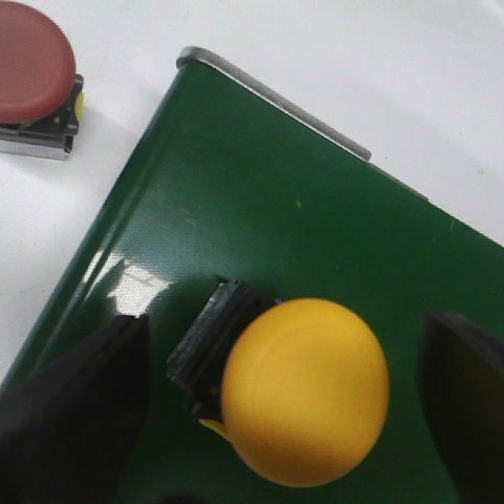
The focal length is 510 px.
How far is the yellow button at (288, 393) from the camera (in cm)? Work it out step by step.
Physical size ~ 4.0 cm
Endpoints: (222, 393), (389, 393)
Apparent size = 389 - 222 = 167 px
Distance from the camera = focal length * physical size / apparent size = 510 * 4.0 / 167 = 12.2 cm
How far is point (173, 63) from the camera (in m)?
0.254
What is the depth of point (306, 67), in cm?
27.9
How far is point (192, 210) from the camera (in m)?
0.180
